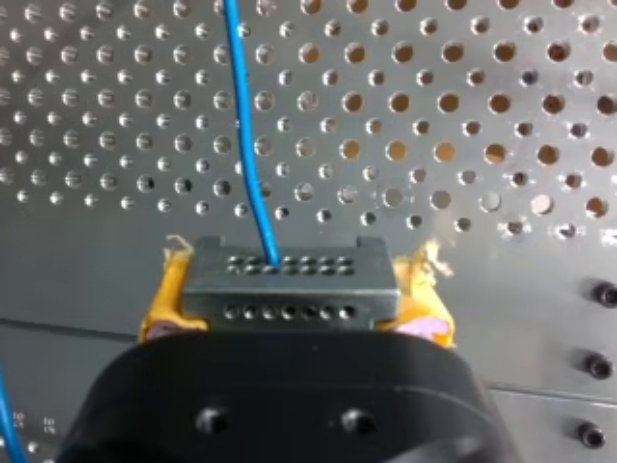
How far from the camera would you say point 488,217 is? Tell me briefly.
About 24.6 cm from the camera.
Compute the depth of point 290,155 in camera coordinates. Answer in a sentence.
I'd estimate 26.2 cm.
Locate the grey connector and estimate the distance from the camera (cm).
290,280, 11.3 cm
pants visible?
No
